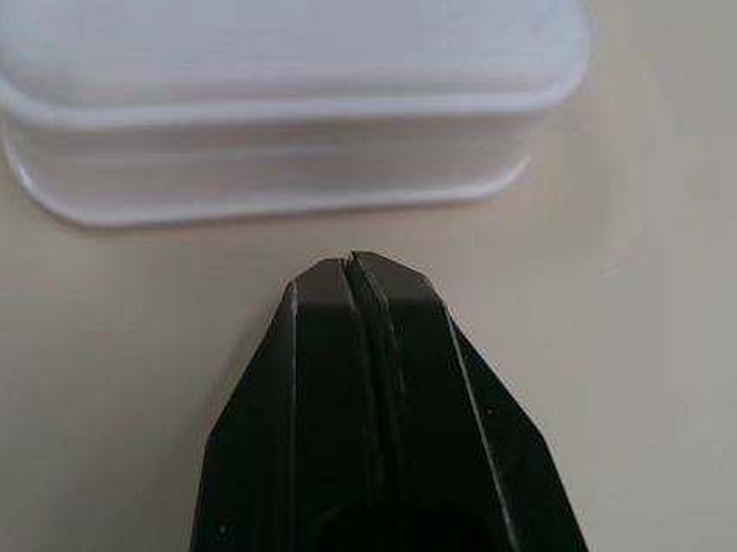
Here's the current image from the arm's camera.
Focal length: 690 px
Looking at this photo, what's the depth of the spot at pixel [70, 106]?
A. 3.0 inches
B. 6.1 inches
A
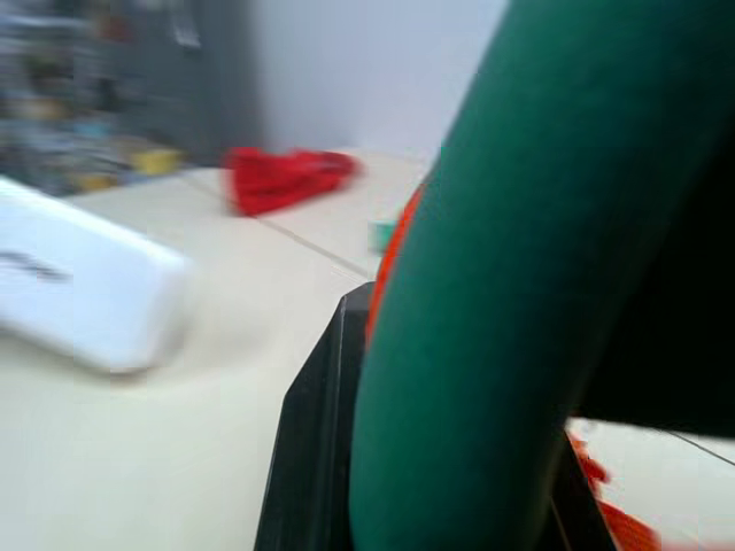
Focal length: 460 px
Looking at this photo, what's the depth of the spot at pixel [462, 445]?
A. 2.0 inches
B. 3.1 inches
A
